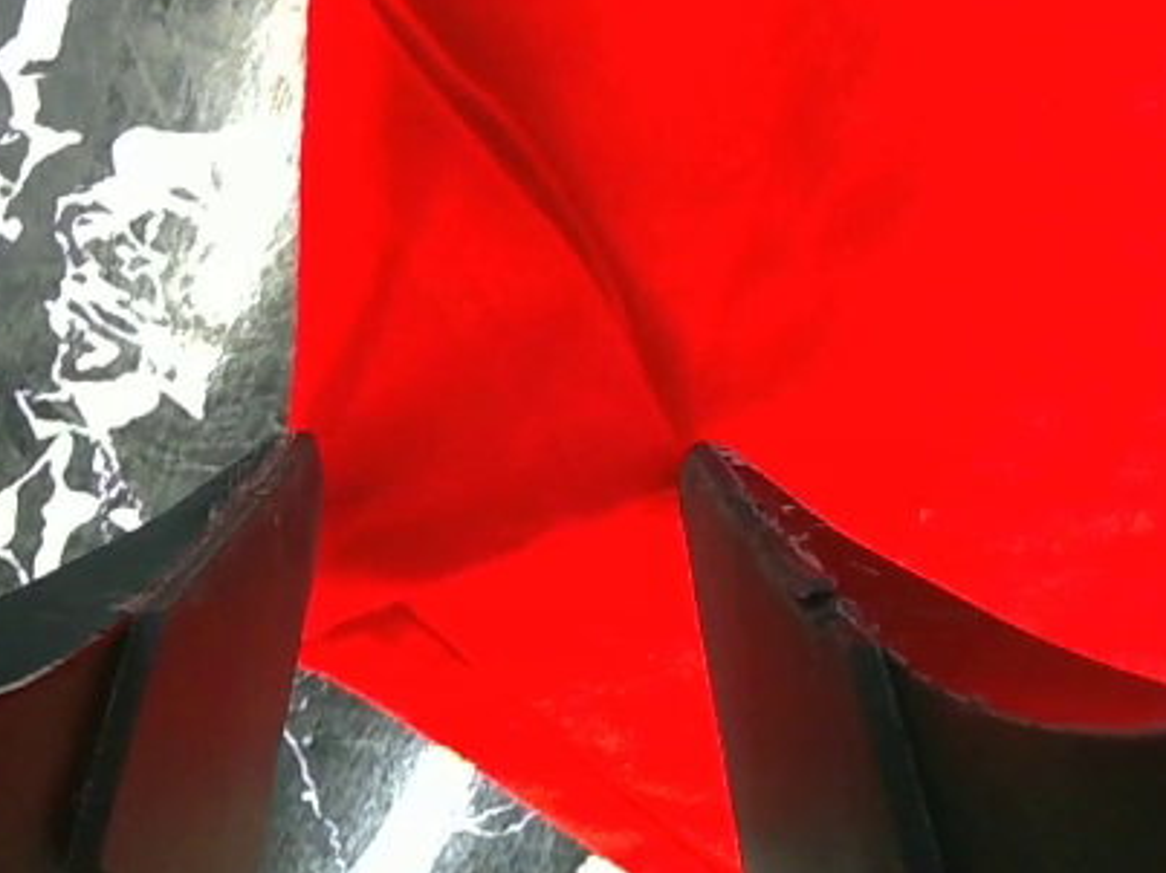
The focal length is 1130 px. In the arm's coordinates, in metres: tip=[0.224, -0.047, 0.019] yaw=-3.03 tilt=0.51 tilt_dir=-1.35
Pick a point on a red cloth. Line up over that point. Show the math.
Red cloth: at (872, 56)
Spot straight below the gripper: (503, 457)
Gap right in the image ≈ 0.044 m
Gap up in the image ≈ 0.054 m
Image right, in the arm's axes = (cos(yaw), sin(yaw)) = (cos(-3.03), sin(-3.03)) = (-0.994, -0.111)
Image up, in the arm's axes = (-sin(yaw), cos(yaw)) = (0.111, -0.994)
Move = gap right · image right + gap up · image up = 0.044 · (-0.994, -0.111) + 0.054 · (0.111, -0.994) = (-0.038, -0.059) m
New position = tip + move = (0.224, -0.047) + (-0.038, -0.059) = (0.186, -0.106) m
Distance to move = √((-0.038)² + (-0.059)²) = 0.070 m
Lined up already (within 0.02 m)? 0.070 ≥ 0.02, so no
